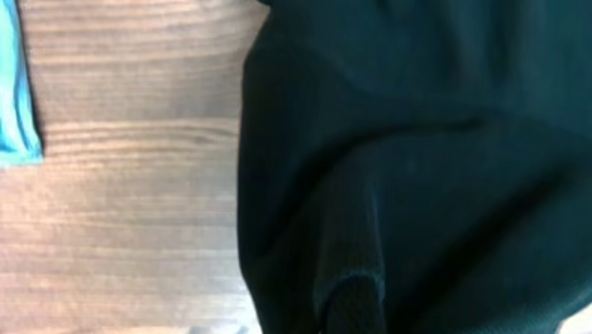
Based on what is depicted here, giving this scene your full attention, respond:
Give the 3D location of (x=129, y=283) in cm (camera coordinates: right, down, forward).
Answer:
(-12.4, 8.7, 37.7)

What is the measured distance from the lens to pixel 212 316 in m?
0.378

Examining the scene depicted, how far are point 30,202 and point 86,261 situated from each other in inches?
2.26

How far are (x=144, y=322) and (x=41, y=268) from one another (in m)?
0.087

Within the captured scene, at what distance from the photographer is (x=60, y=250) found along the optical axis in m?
0.375

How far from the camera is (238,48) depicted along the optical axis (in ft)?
1.056

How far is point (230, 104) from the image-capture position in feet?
1.089

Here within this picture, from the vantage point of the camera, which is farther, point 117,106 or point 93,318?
point 93,318

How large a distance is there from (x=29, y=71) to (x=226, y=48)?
134 mm

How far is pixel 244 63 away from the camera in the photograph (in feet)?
0.984

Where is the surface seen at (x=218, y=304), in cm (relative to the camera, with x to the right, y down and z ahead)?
(-5.8, 10.4, 37.6)

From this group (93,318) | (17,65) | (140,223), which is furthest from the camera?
(93,318)

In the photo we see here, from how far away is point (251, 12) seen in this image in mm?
314

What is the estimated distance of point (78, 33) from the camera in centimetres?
32.9

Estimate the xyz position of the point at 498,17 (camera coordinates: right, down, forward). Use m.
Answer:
(0.122, -0.090, 0.284)

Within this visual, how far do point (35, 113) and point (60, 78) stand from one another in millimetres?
32

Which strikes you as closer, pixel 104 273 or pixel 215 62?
pixel 215 62

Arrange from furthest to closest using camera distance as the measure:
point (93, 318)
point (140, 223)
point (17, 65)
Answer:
1. point (93, 318)
2. point (140, 223)
3. point (17, 65)

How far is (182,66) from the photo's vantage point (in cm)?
32.8

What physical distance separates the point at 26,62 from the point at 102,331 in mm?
207

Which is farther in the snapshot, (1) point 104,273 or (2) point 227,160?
(1) point 104,273

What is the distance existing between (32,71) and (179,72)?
100 millimetres

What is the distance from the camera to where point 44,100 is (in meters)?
0.344
